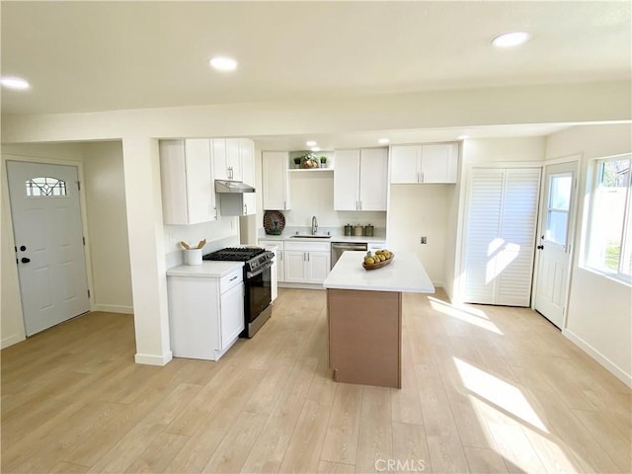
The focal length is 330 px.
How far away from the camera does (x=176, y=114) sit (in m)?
2.82

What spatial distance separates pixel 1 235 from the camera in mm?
3445

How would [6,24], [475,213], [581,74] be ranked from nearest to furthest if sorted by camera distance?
[6,24], [581,74], [475,213]

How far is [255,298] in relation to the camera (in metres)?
3.74

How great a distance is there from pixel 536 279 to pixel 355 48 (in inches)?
168

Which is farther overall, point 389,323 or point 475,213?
point 475,213

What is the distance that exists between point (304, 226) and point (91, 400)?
398 cm

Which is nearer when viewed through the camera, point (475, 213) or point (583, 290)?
point (583, 290)

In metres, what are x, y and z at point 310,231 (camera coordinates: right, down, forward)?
(-0.10, -0.10, 5.89)

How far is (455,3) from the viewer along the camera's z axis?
4.23 feet

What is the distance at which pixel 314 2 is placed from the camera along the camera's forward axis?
129cm

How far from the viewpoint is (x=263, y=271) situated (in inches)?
154

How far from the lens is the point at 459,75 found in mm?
2078

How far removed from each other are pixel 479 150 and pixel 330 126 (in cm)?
287

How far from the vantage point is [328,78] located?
212 centimetres

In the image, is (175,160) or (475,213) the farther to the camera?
(475,213)

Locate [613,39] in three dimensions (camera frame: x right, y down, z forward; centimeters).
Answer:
(146, -97, 159)

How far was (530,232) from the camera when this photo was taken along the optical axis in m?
4.45

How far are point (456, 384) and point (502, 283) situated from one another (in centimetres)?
243

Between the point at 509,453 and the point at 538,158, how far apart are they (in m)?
3.77

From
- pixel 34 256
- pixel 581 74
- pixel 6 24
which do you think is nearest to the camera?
pixel 6 24

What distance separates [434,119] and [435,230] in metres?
3.33

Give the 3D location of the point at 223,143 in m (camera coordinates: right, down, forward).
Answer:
(-1.06, -1.07, 3.74)
